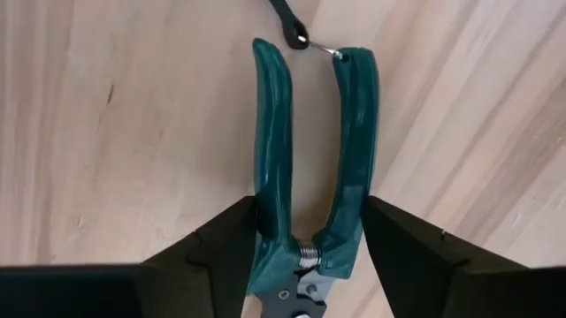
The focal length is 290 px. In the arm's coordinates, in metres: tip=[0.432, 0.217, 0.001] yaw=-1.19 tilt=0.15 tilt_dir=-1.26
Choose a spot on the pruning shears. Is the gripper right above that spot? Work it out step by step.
Pruning shears: pixel (274, 159)
Spot straight below the gripper: (305, 198)
Error right in the image ≈ -0.015 m
Error up in the image ≈ 0.025 m
Image right, in the arm's axes = (cos(yaw), sin(yaw)) = (cos(-1.19), sin(-1.19)) = (0.372, -0.928)
Image up, in the arm's axes = (-sin(yaw), cos(yaw)) = (0.928, 0.372)
Move = error right · image right + error up · image up = -0.015 · (0.372, -0.928) + 0.025 · (0.928, 0.372) = (0.018, 0.023) m
Target = tip + move = (0.432, 0.217) + (0.018, 0.023) = (0.450, 0.240) m
Distance to move = √(0.018² + 0.023²) = 0.029 m
Lined up (within 0.02 m)? 0.029 ≥ 0.02, so no
